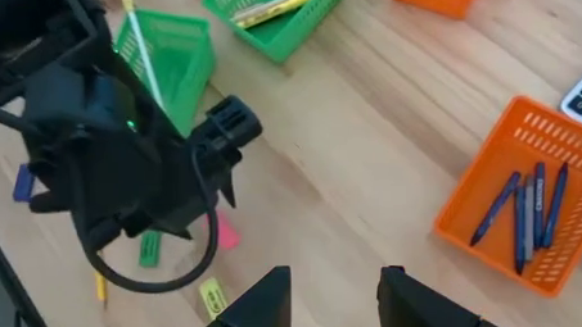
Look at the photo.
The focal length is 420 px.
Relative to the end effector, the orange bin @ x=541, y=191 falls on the right.
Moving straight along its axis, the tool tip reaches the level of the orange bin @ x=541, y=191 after 28.9 cm.
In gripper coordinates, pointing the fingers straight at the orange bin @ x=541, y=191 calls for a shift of 22.3 cm to the right and 6.7 cm down.
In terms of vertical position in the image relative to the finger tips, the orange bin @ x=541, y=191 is further up.
